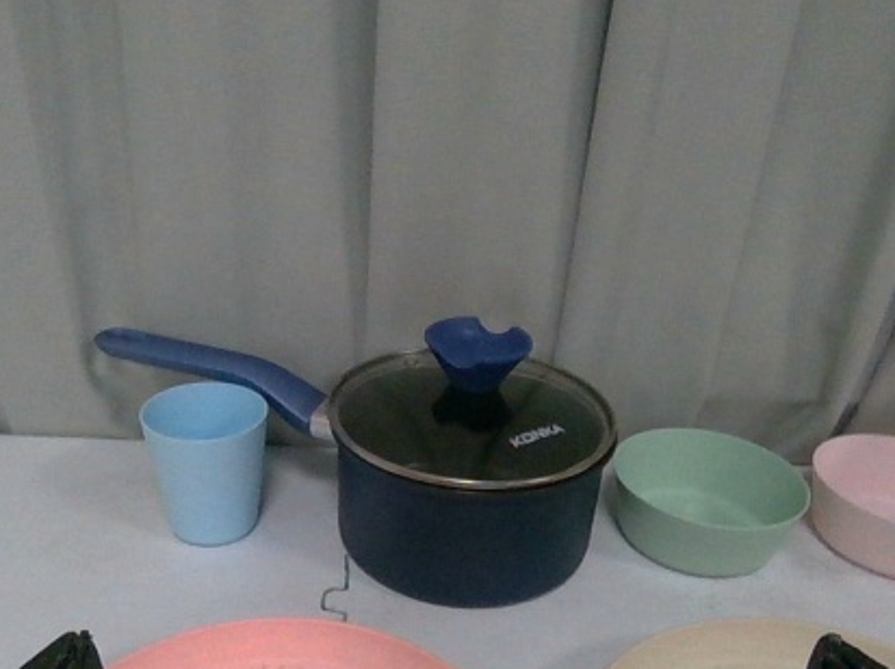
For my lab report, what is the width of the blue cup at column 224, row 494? around 64 mm
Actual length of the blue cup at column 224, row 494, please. around 104 mm
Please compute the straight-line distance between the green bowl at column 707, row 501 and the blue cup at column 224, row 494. around 332 mm
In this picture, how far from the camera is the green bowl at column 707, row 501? around 600 mm
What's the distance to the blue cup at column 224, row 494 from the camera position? around 526 mm
